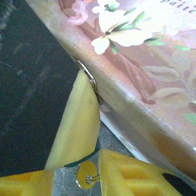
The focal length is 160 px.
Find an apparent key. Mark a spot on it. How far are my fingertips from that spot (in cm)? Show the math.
Where the fingertips would meet: pixel (77, 156), depth ~ 9.3 cm
Apparent key: pixel (85, 175), depth ~ 12.6 cm
Ahead = object depth - fingertip depth = 12.6 - 9.3 = 3.3 cm
Right of the fingertips ~ 0.7 cm
Down from the fingertips ~ 2.7 cm
Distance = sqrt(ahead**2 + right**2 + down**2) = sqrt(3.3**2 + 0.7**2 + 2.7**2) = 4.3 cm
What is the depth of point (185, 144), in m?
0.05
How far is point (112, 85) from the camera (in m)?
0.07
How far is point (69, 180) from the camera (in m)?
0.13
